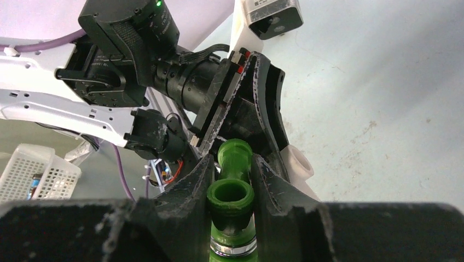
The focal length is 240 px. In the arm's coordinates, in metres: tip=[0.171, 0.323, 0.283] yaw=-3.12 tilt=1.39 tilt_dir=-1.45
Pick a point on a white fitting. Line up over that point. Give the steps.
White fitting: at (300, 170)
Going straight down, the gripper lands at: (322, 214)
Error right in the picture ≈ 0.024 m, after correcting for the viewing angle (in raw pixels, the point is left of the landing spot)
Error up in the picture ≈ 0.009 m
Picture right, in the arm's axes = (cos(yaw), sin(yaw)) = (cos(-3.12), sin(-3.12)) = (-1.000, -0.022)
Picture up, in the arm's axes = (-sin(yaw), cos(yaw)) = (0.022, -1.000)
Move = error right × picture right + error up × picture up = 0.024 × (-1.000, -0.022) + 0.009 × (0.022, -1.000) = (-0.024, -0.010) m
Goal = tip + move = (0.171, 0.323) + (-0.024, -0.010) = (0.147, 0.313) m
Distance to move = √((-0.024)² + (-0.010)²) = 0.026 m
Lined up to begin with (within 0.02 m)? 0.026 ≥ 0.02, so no
